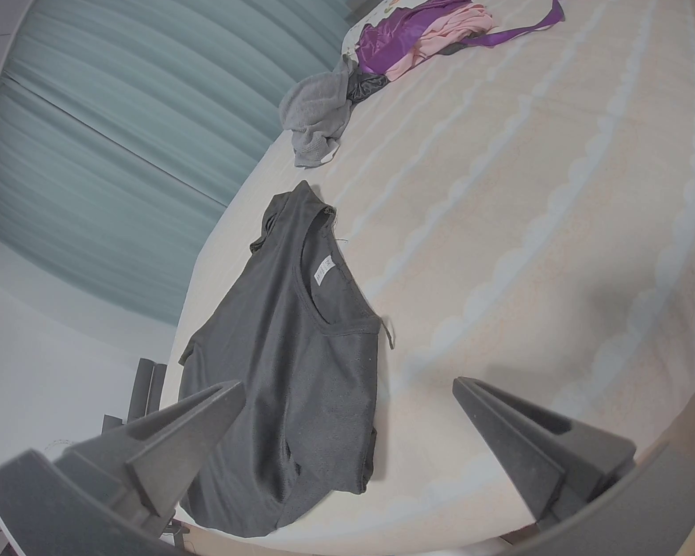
Input: Verify: the surface at (266, 416) has smaller depth from the camera than the surface at (306, 467). Return a boolean.
Output: false
Input: Which one is deeper in the image, the surface at (172, 168) or the surface at (185, 215)?
Output: the surface at (185, 215)
Input: How far is it from the surface at (510, 246) over to the surface at (266, 416)? Roughly is fine.
Output: roughly 26 centimetres
Input: Out of the surface at (510, 246) and the surface at (374, 195), which one is the farther away?
Output: the surface at (374, 195)
Input: Camera-to-surface at (447, 438) range? Roughly is fine.
Output: roughly 11 centimetres
